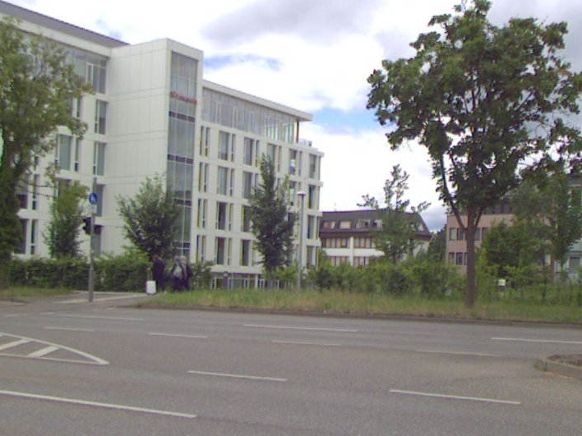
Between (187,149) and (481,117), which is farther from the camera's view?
(187,149)

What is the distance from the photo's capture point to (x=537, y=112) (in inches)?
911

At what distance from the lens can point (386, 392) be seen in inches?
366

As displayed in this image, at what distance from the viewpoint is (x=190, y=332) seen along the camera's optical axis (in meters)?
16.9

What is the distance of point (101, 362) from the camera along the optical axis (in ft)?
37.7

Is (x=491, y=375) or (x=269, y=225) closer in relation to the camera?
(x=491, y=375)

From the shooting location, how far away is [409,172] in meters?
37.5

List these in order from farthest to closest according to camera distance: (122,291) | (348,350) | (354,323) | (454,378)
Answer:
(122,291) > (354,323) > (348,350) > (454,378)

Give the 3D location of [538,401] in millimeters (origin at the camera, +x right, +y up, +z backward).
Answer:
(2700, -1923, -8797)

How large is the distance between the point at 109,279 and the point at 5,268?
6.94m

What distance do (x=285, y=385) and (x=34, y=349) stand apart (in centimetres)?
533

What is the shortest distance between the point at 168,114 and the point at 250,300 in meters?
45.5

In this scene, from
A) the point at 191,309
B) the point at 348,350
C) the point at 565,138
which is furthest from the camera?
the point at 191,309

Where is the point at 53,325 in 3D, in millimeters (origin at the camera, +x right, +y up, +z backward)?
(-5415, -2367, -18435)

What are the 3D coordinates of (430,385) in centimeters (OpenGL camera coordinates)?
(170, -197, -986)

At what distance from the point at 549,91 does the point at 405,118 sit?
391 centimetres

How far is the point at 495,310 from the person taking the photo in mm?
21747

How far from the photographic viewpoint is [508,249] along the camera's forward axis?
75540 millimetres

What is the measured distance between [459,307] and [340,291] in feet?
16.3

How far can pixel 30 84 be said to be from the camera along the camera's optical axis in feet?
107

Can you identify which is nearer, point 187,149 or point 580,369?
point 580,369

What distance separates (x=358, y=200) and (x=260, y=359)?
85.8 ft

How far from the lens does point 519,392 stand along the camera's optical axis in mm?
9382
